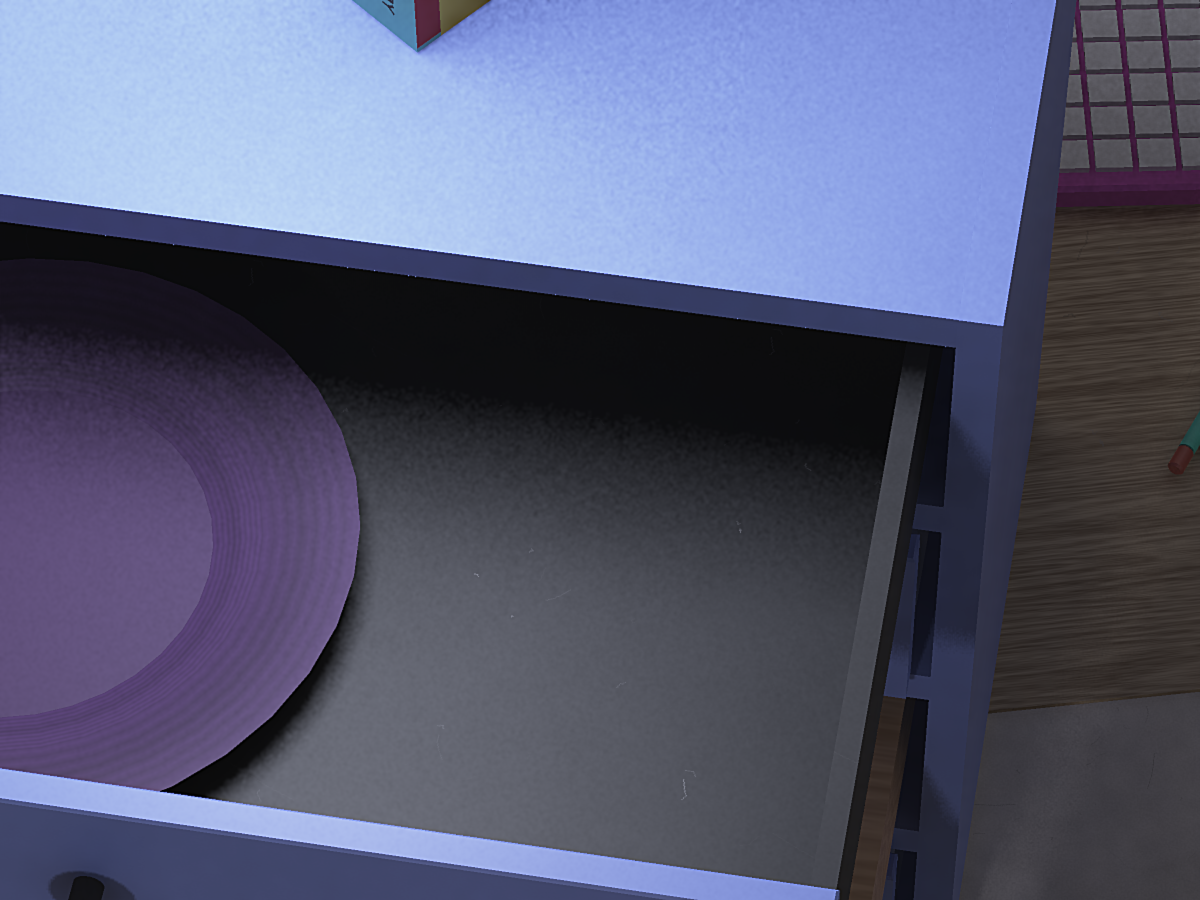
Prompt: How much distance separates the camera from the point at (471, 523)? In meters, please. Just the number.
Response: 1.66

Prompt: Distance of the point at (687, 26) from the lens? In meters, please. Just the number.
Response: 1.66

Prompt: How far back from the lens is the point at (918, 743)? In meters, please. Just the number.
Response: 1.85

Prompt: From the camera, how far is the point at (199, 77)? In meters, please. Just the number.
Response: 1.65

